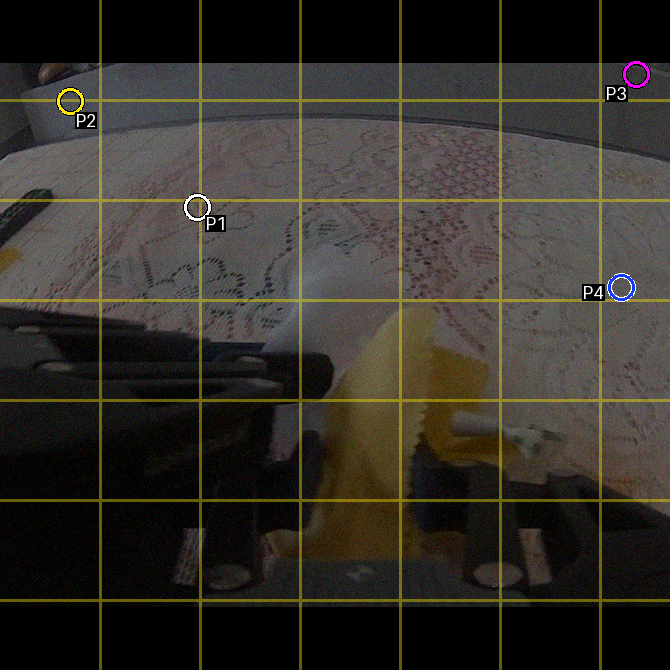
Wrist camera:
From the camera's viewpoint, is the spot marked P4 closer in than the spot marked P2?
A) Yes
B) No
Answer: A
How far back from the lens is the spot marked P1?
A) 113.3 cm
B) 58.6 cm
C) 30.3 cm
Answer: C
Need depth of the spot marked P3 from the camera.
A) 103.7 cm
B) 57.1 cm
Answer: A
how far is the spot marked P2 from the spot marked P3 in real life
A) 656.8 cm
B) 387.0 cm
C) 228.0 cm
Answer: C
